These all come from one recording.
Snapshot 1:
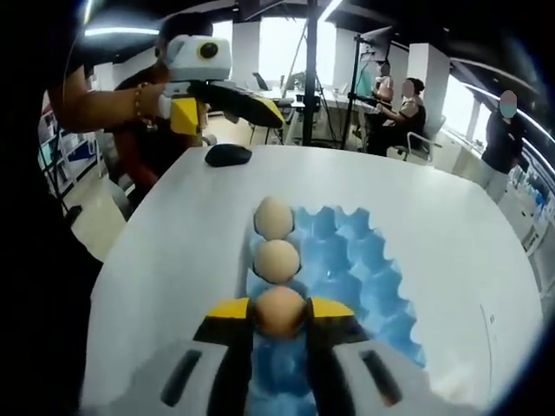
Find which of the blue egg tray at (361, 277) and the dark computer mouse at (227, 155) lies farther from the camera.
The dark computer mouse.
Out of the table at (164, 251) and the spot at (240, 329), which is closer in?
The spot at (240, 329).
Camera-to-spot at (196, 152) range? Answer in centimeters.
40.6 centimetres.
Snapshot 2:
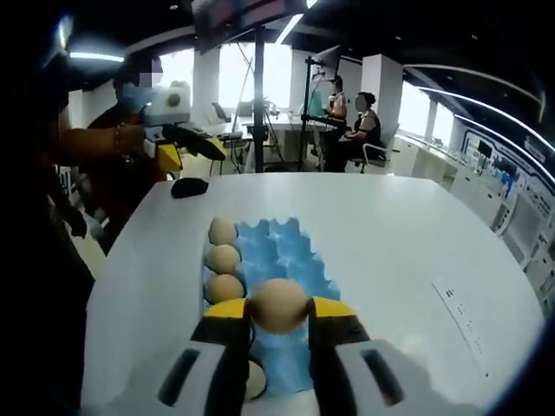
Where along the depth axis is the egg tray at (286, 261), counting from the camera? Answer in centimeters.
21.1 centimetres.
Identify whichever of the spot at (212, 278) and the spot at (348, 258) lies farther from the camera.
The spot at (348, 258).
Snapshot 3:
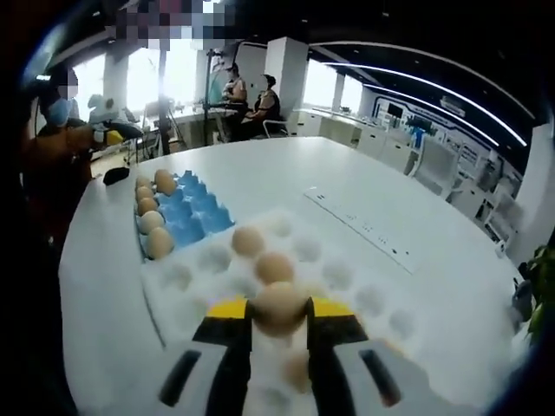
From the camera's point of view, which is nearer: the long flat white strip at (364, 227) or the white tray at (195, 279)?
The white tray.
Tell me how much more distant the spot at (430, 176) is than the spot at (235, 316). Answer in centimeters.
121.0 centimetres.
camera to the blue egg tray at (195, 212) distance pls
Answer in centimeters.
25.4 centimetres.
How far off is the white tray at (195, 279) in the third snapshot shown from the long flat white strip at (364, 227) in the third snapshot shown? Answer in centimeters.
31.0 centimetres.
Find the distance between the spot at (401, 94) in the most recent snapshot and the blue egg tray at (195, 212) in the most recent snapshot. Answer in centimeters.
786.2 centimetres.
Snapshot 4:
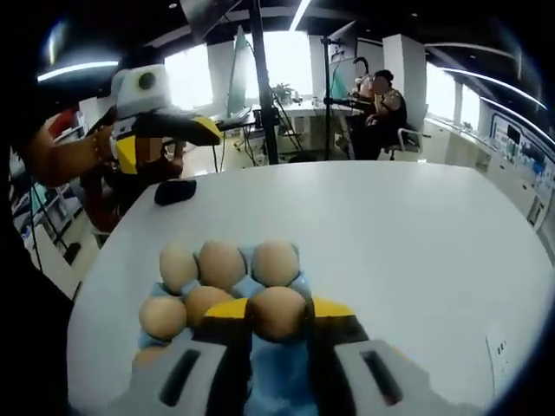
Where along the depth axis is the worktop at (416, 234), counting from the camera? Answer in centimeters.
20.2 centimetres.
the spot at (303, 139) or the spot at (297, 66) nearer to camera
The spot at (303, 139).
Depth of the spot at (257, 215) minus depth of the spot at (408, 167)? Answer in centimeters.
-11.7 centimetres.
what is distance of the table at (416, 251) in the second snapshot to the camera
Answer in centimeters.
27.9 centimetres.
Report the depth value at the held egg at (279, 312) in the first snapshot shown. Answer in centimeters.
10.4 centimetres.
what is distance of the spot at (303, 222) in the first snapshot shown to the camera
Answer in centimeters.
19.8 centimetres.
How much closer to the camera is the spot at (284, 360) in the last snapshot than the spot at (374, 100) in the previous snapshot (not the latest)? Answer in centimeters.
563.3 centimetres.
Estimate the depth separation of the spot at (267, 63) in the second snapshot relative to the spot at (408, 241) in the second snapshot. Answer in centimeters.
272.0 centimetres.
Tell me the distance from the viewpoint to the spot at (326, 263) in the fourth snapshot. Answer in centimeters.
18.7 centimetres.
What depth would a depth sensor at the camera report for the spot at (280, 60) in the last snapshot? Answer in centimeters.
280.9 centimetres.
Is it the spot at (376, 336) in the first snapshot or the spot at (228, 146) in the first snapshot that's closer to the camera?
The spot at (376, 336) in the first snapshot.
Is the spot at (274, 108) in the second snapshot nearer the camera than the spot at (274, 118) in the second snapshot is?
Nope.
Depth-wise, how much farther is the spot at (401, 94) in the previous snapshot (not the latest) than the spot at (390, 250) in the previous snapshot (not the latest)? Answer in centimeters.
436.2 centimetres.
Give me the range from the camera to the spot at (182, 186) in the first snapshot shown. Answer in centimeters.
29.4 centimetres.
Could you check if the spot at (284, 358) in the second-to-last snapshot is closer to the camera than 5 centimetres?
Nope.
